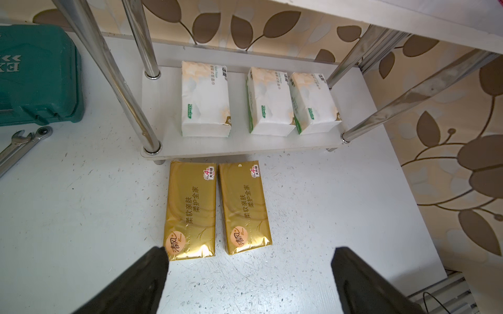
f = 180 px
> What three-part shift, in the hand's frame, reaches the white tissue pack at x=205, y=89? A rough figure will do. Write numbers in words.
eight centimetres to the left, four centimetres up, twenty-eight centimetres forward
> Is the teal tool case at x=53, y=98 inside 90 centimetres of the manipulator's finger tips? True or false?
true
